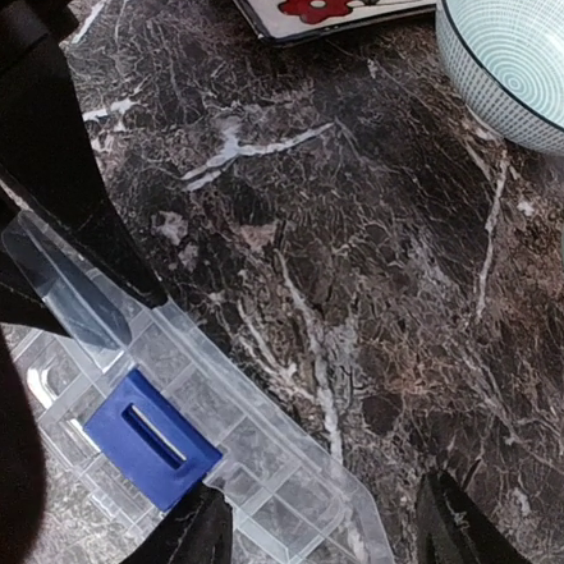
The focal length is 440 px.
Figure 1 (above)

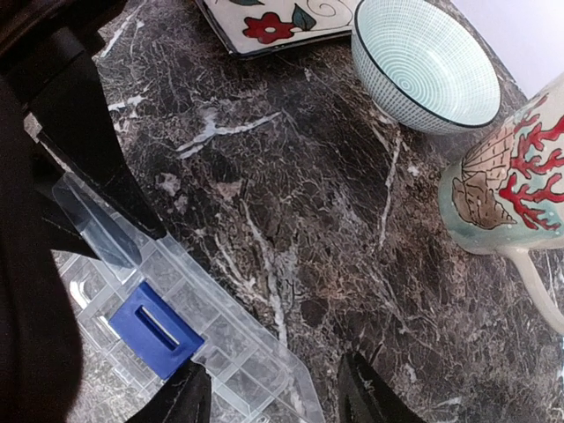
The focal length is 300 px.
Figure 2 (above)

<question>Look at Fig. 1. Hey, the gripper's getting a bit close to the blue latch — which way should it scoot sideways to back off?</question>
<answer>right</answer>
